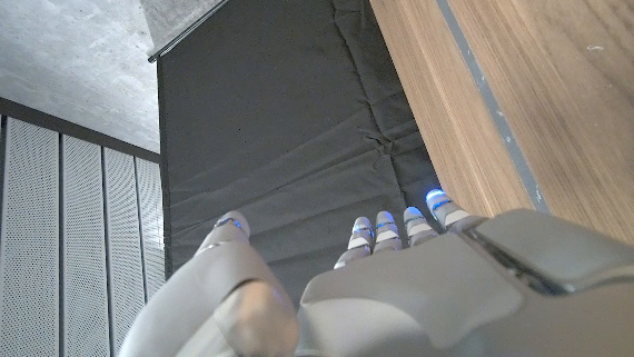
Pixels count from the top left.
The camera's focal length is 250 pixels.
From the camera's viewpoint, the farther of the surface at (96,87) and the surface at (601,131) is the surface at (96,87).
Straight-line distance, the surface at (25,20) to the surface at (120,181): 83.9 cm.
Between the surface at (25,20) and the surface at (518,112), the one more in the foreground is the surface at (518,112).
Checking the surface at (383,82) against the surface at (120,181), the farther from the camera turns out to be the surface at (120,181).
The camera sees the surface at (56,239) at a depth of 114.2 cm.
Between the surface at (601,131) and the surface at (56,239), the distance is 172.2 cm.
